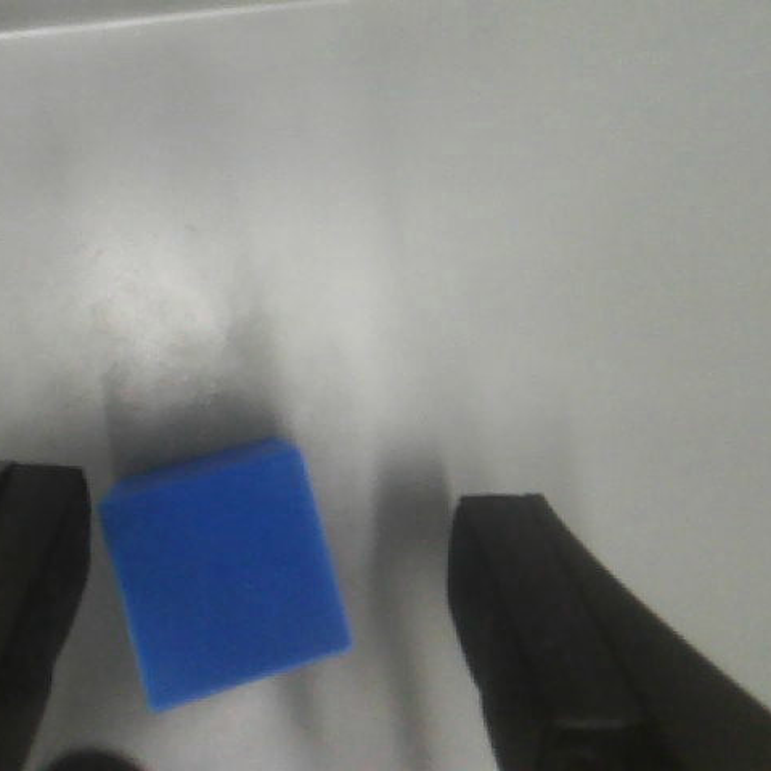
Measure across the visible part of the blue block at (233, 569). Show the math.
Actual span ≈ 3.4 cm
Edge pixels: (123, 600), (324, 545)
Span in the image = √((324 - 123)² + (600 - 545)²) = 208 px
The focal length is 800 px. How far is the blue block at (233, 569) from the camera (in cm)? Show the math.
Distance from the camera = focal length × actual span / span in the image = 800 × 3.4 / 208 = 13.1 cm
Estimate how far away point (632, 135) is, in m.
0.177
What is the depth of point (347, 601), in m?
0.163
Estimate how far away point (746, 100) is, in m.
0.185
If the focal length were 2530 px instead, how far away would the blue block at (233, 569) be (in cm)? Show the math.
Distance from the camera = focal length × actual span / span in the image = 2530 × 3.4 / 208 = 41.4 cm
